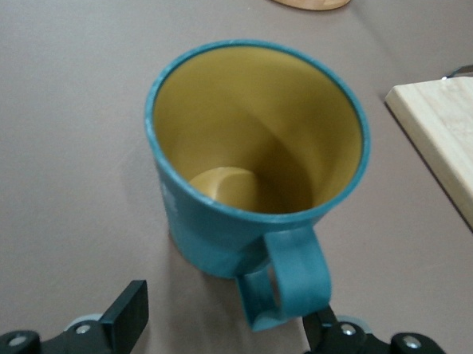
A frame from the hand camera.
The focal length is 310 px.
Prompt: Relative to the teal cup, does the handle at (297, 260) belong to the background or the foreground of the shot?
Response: the foreground

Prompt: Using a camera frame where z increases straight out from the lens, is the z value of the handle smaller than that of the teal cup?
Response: yes

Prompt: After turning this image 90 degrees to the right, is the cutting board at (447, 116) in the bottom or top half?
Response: bottom

